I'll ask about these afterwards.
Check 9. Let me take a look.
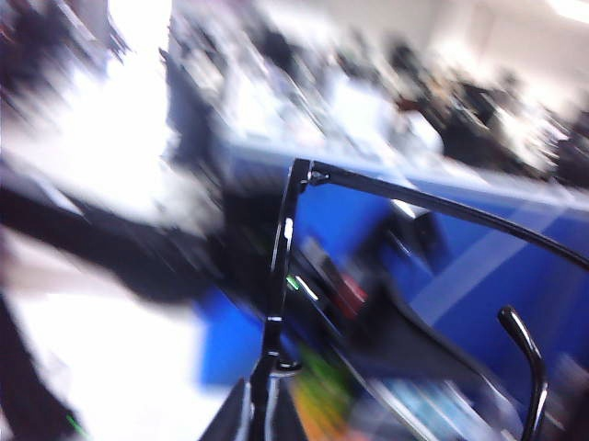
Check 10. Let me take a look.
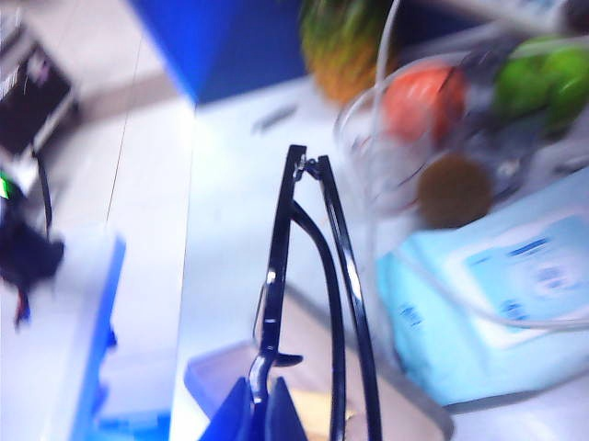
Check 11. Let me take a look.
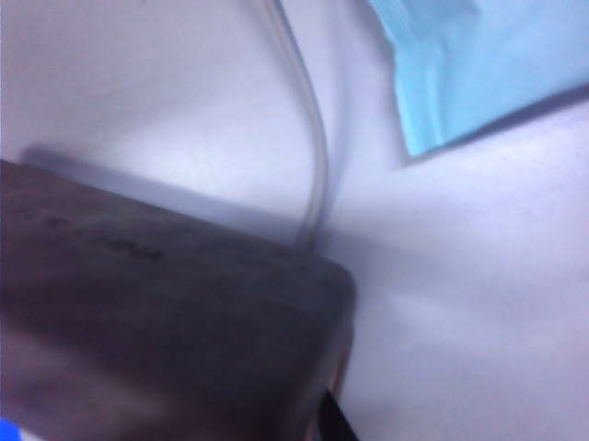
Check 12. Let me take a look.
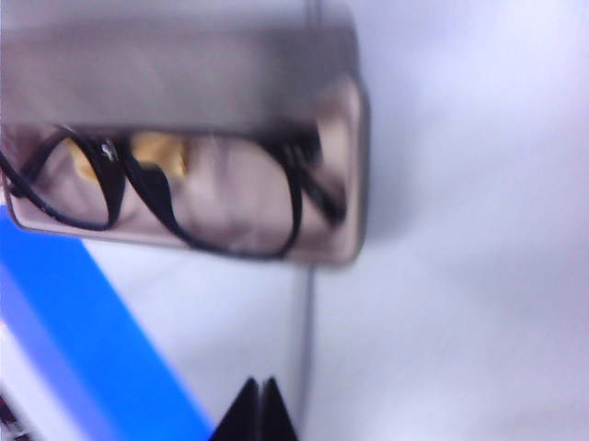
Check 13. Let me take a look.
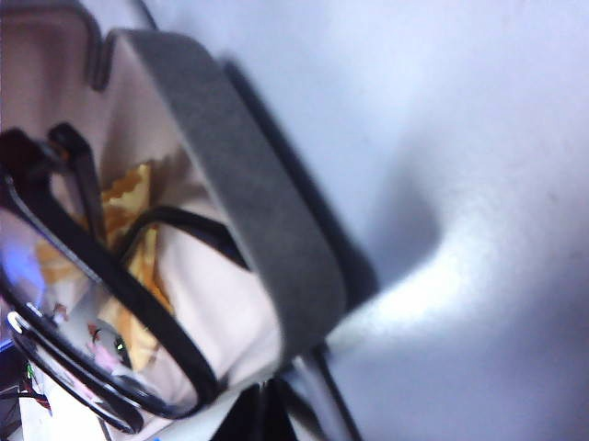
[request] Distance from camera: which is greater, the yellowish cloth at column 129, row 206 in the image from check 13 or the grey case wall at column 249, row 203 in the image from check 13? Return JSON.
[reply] {"estimate": "yellowish cloth"}
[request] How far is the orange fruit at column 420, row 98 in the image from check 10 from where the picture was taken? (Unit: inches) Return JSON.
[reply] {"estimate_in": 14.1}
